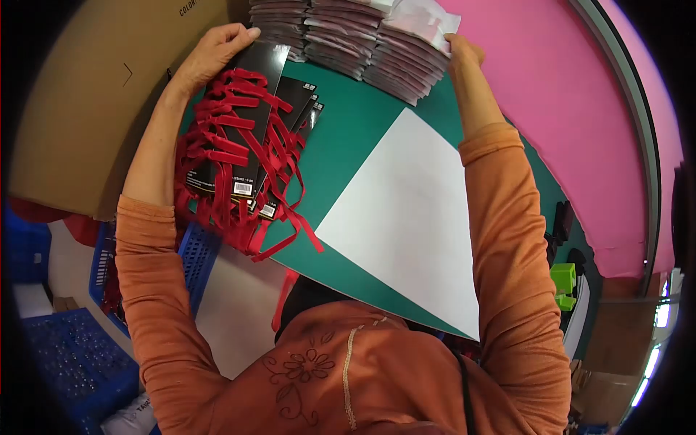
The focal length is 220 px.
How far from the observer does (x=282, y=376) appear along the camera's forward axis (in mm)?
180

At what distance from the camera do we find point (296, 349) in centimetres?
22.6

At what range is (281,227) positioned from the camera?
0.320 meters

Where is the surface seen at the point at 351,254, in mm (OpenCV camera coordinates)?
(3, 55, 339)

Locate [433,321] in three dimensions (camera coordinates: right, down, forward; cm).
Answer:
(15.6, 19.1, 36.4)

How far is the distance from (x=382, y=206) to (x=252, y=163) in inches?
8.18

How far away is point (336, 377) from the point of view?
189mm

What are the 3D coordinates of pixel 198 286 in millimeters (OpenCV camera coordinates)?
(-715, 324, 845)

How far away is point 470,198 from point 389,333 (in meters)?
0.205

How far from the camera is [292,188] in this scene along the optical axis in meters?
0.334

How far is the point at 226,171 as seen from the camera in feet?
0.744

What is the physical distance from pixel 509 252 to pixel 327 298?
0.397 meters

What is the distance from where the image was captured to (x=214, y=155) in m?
0.215

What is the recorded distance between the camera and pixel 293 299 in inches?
19.55

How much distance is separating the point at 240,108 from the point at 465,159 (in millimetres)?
275

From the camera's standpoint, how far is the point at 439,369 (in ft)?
0.602

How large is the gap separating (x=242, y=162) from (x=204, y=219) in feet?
0.416
